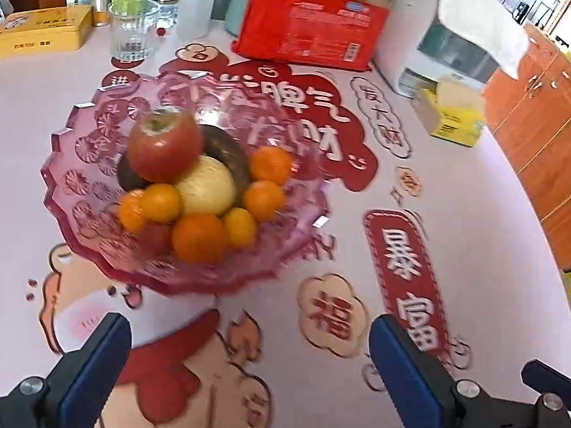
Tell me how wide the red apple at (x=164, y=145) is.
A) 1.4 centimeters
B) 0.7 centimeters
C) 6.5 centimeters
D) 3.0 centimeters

C)

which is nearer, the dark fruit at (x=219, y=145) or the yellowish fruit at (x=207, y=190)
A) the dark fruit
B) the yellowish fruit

B)

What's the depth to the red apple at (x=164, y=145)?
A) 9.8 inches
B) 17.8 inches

A)

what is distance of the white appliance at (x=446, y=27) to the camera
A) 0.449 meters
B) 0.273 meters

A)

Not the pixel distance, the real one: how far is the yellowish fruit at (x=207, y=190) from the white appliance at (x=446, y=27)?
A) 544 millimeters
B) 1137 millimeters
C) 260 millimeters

A)

